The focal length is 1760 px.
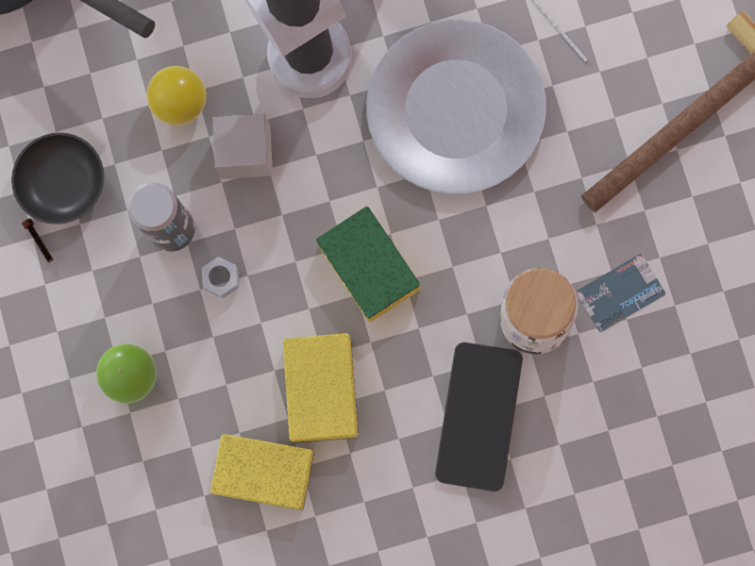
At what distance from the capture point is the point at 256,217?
1.989 meters

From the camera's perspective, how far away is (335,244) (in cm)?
194.3

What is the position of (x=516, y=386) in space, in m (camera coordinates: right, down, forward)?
(0.153, 0.114, 1.937)

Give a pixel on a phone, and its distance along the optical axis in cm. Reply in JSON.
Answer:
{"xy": [478, 416], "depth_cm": 193.4}

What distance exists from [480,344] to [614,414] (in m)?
0.166

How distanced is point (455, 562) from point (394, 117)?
503 millimetres

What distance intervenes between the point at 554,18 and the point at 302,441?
1.839 ft

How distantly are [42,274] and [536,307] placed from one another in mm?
570

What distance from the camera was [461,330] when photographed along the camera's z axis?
195.8 centimetres

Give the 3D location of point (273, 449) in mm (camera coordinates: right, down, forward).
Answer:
(-114, 182, 1921)

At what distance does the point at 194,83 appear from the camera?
196.0 cm

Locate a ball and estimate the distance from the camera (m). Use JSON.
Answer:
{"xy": [176, 95], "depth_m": 1.948}

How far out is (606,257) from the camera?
196.3 cm

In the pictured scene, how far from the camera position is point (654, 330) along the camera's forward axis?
1.947m

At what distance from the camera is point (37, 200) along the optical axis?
1997 millimetres

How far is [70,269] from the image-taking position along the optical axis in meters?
1.990
